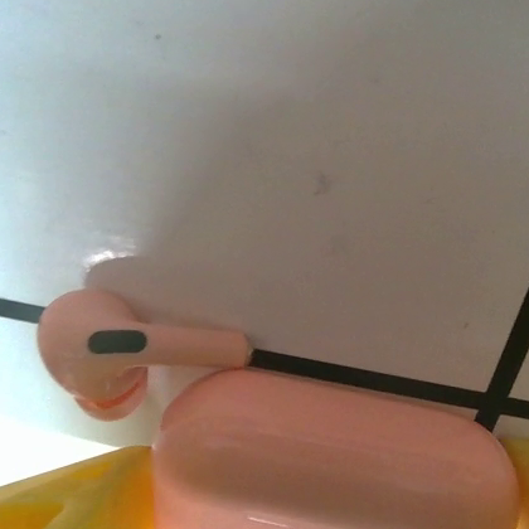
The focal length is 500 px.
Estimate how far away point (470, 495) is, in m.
0.073
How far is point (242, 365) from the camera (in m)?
0.086
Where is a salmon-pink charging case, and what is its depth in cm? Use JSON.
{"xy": [334, 483], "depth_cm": 7.2}
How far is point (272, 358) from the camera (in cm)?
8.6
